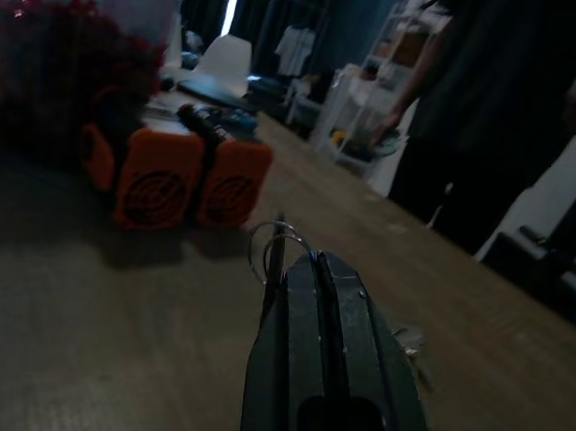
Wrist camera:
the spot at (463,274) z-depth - 48 centimetres.
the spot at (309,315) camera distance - 8 centimetres.
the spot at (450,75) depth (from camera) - 95 centimetres.
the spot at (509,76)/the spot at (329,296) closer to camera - The spot at (329,296).
